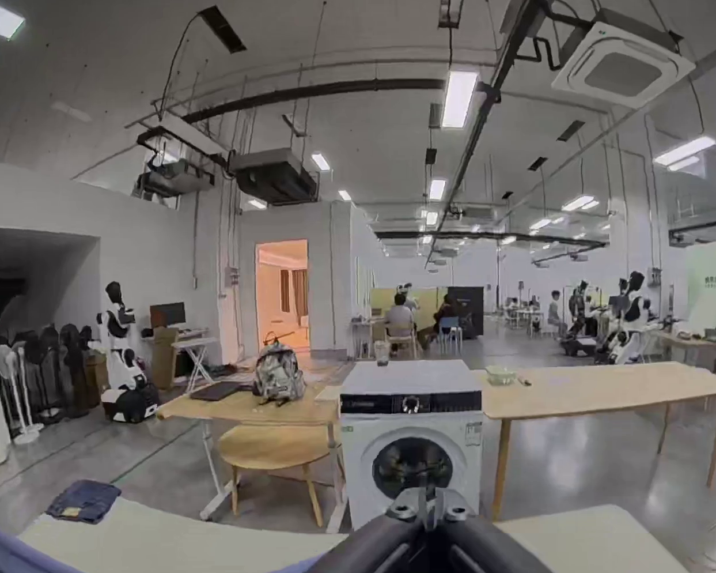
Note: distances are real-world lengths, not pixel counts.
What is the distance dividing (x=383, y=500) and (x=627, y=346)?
3.654 meters

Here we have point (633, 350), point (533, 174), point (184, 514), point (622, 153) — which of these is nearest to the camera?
point (184, 514)

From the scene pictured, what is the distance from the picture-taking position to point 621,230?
4897 millimetres

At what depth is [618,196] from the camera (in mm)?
4966

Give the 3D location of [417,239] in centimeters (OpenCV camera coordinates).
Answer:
(144.7, -118.5, 803.5)

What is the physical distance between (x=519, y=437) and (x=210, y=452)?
244.3cm

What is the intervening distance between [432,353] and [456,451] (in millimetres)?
4897

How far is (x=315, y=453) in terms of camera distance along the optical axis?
60.47 inches

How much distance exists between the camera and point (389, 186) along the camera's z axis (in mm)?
8809

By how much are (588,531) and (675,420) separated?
2930 mm

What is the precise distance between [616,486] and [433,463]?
143.0 centimetres

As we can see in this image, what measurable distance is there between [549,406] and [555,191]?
7.880m

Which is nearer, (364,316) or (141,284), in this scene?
(141,284)

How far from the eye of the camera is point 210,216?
601.4 centimetres

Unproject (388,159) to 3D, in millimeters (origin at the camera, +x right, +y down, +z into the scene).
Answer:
(695, -3434, 8504)

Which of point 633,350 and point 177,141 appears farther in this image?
point 177,141

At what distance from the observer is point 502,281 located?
730.1 centimetres

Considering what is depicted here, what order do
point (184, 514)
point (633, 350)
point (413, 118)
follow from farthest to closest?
point (413, 118), point (633, 350), point (184, 514)

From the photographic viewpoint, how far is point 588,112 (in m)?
5.142

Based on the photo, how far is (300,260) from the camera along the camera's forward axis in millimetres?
6843

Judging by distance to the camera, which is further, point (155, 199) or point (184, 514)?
point (155, 199)

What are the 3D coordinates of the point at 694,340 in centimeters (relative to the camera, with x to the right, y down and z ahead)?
(414.4, 46.1, 253.7)

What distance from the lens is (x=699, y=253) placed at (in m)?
2.965
